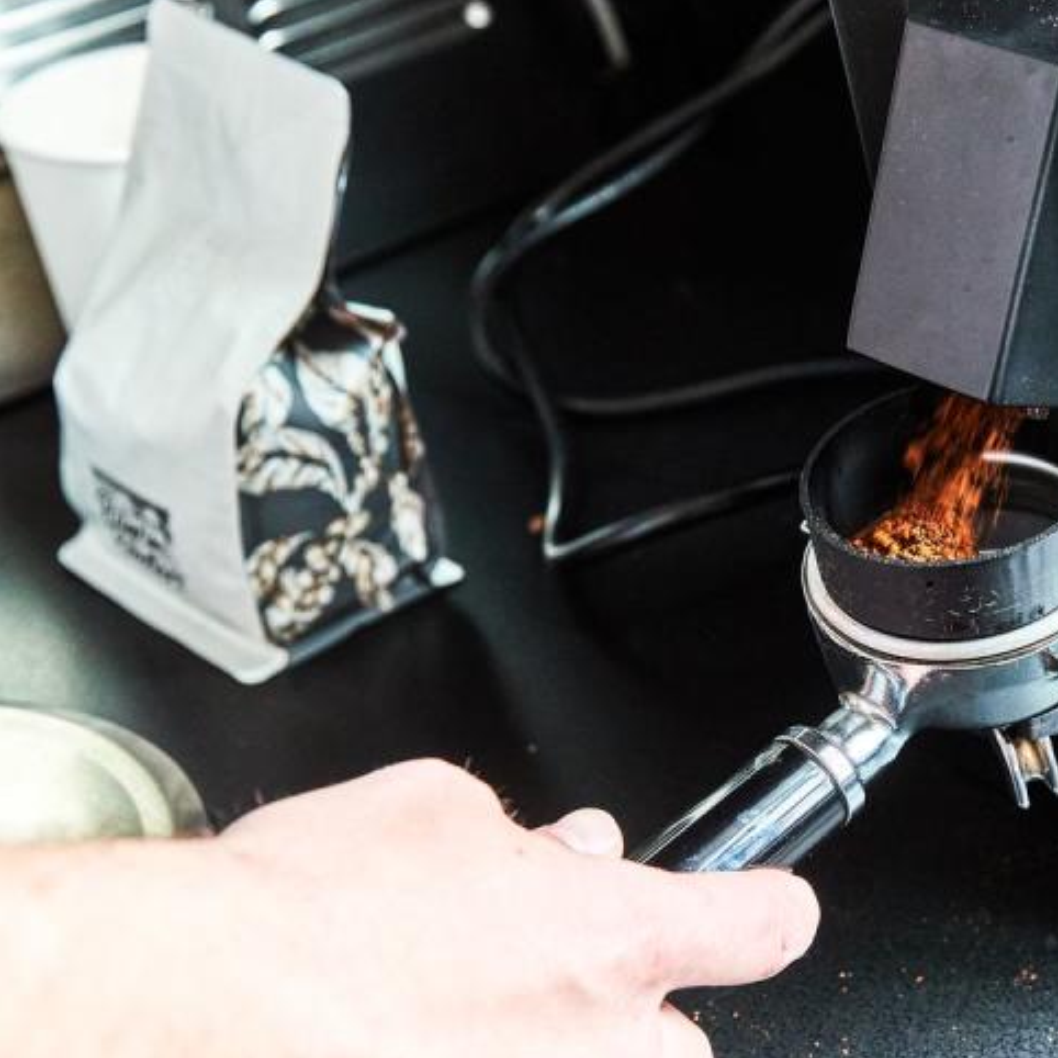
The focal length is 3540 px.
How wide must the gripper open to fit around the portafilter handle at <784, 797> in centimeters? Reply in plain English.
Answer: I'd estimate 2.8 cm.
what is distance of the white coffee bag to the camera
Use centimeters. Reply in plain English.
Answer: Approximately 109.7 cm.
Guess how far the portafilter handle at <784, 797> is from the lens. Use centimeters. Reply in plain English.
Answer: Around 93.4 cm.
